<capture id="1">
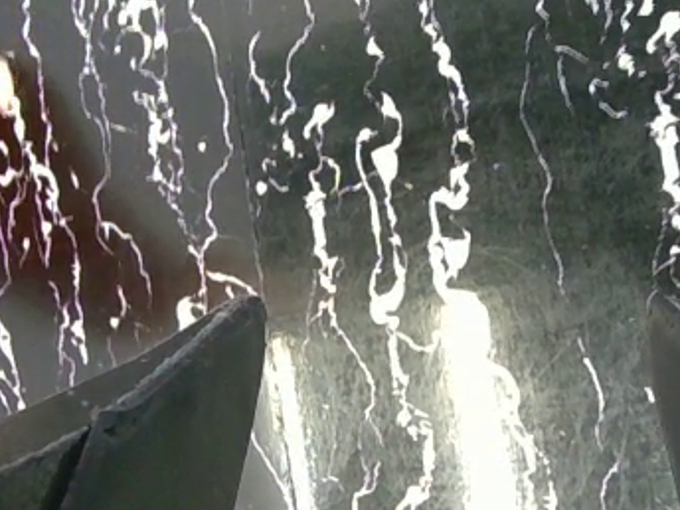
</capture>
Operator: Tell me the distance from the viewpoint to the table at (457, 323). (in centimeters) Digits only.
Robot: 39.4
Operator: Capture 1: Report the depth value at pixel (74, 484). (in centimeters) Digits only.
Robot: 8.3
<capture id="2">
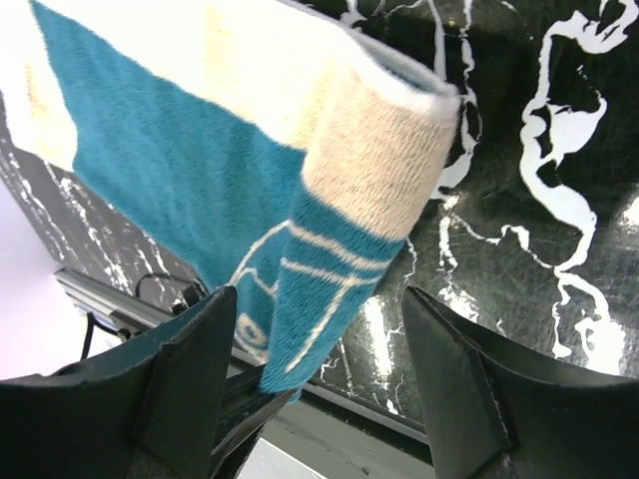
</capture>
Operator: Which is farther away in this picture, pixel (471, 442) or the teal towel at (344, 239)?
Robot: teal towel at (344, 239)
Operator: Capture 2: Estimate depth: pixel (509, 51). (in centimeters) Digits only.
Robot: 12.4
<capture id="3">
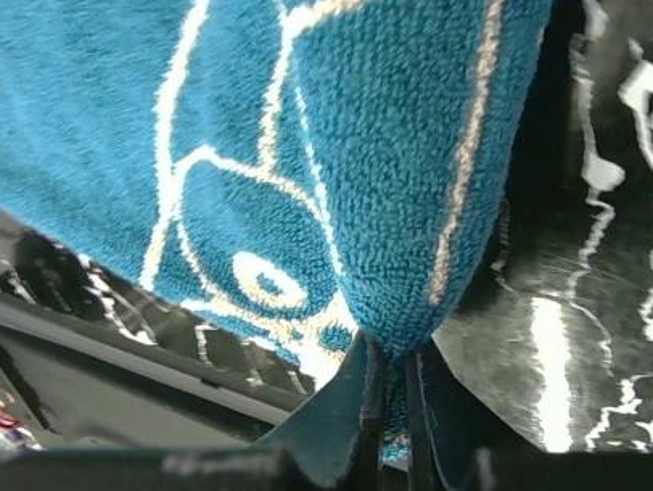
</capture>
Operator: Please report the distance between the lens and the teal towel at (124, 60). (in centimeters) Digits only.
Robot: 15.4
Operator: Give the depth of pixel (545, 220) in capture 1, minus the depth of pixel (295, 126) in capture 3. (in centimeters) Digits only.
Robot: 23.9
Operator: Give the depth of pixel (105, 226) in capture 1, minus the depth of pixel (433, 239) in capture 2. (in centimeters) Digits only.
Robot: 33.1
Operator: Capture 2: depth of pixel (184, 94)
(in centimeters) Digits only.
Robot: 19.5
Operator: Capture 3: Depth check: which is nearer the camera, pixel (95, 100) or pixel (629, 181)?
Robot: pixel (629, 181)
